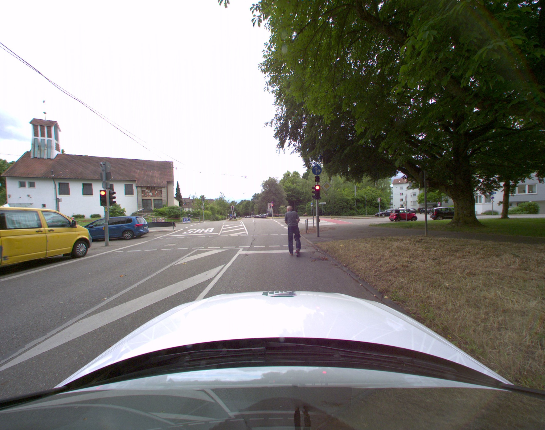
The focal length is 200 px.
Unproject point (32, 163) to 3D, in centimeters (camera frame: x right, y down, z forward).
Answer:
(-4519, -919, 3778)

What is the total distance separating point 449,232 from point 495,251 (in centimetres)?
650

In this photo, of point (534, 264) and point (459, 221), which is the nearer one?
point (534, 264)

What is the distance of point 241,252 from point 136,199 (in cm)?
4466

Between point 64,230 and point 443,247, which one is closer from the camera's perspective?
point 443,247

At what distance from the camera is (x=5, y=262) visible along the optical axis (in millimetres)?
5654

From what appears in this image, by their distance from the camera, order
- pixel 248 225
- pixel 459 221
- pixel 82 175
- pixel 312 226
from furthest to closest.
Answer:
pixel 82 175
pixel 248 225
pixel 312 226
pixel 459 221

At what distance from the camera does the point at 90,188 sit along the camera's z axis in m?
48.4

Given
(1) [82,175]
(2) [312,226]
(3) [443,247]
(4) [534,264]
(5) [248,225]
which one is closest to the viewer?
(4) [534,264]

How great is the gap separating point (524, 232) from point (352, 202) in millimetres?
34069

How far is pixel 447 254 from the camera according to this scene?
5162mm

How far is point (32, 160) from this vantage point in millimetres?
38349

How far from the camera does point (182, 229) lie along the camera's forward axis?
20.7 metres

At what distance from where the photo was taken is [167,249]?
359 inches

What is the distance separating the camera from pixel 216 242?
1085 cm

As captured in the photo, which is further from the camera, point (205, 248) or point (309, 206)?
point (309, 206)

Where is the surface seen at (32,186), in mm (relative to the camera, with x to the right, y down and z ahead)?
(-46523, -5200, 38848)

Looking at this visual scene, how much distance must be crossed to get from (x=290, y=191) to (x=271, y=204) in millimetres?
10746

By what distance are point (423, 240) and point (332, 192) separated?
36.0 meters

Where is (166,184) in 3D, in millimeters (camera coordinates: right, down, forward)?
(-24025, -6341, 44628)

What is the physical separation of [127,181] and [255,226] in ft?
117

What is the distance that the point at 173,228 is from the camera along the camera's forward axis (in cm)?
2244

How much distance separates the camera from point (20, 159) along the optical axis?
37707 mm
